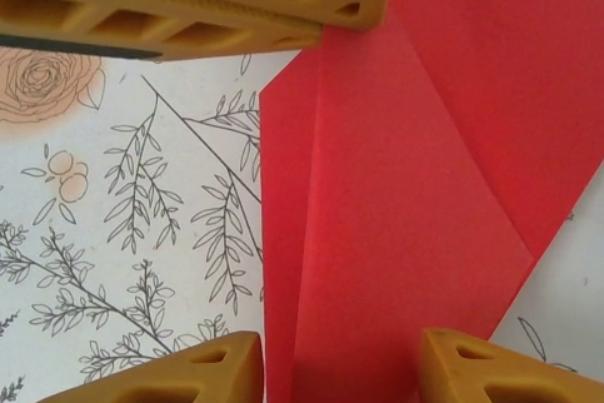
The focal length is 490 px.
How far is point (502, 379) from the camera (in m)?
0.07
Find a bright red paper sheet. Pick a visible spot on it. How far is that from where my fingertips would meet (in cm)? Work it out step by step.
Where the fingertips would meet: at (340, 355), depth ≈ 9.4 cm
Bright red paper sheet: at (568, 13), depth ≈ 13.6 cm
Forward = object depth - fingertip depth = 13.6 - 9.4 = 4.2 cm
Right of the fingertips ≈ 6.4 cm
Down from the fingertips ≈ -7.9 cm
Straight-line distance = √(forward² + right² + down²) = √(4.2² + 6.4² + (-7.9)²) = 11.0 cm
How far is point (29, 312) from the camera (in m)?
0.14
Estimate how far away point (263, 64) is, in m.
0.17
